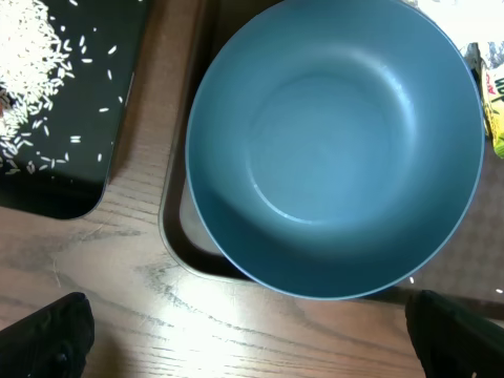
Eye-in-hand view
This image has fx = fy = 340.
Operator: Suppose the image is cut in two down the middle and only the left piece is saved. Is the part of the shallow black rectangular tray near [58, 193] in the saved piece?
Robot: yes
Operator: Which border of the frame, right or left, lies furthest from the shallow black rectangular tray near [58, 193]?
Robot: right
